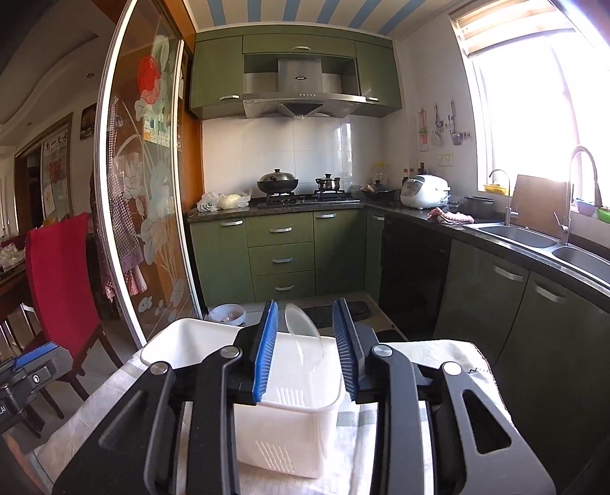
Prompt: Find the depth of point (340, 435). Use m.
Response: About 0.200 metres

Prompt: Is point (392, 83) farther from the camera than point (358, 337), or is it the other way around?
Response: Point (392, 83)

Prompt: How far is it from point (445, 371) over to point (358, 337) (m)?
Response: About 0.040 metres

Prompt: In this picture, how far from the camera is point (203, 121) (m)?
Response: About 1.749 metres

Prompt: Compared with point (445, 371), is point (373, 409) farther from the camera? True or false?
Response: True

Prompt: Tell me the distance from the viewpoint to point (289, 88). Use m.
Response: About 1.525 metres

